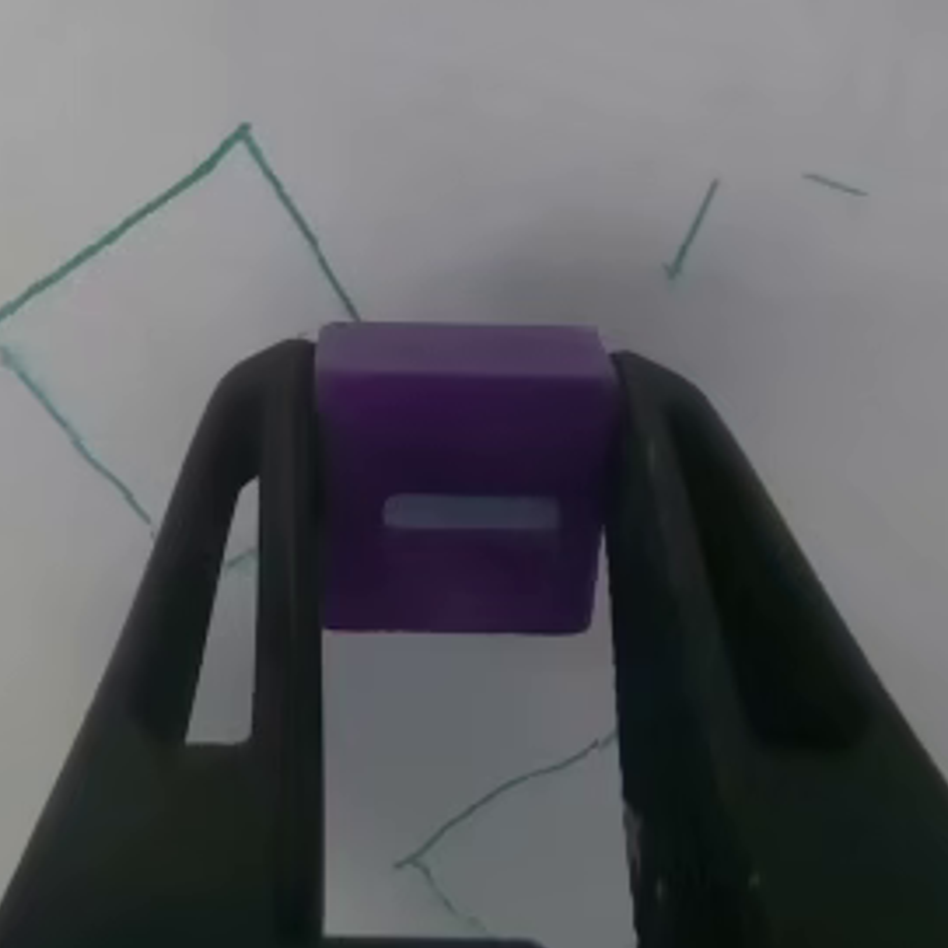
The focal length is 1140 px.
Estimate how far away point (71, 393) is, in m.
0.157
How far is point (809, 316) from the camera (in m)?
0.154
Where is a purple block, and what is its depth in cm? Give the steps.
Location: (470, 411)
Edges: (467, 327), (467, 631)
Size in pixels = 631 - 327 = 304 px
True size ~ 3.3 cm
Depth = focal length * true size / size in pixels = 1140 * 3.3 / 304 = 12.4 cm
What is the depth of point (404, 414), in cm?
11.3
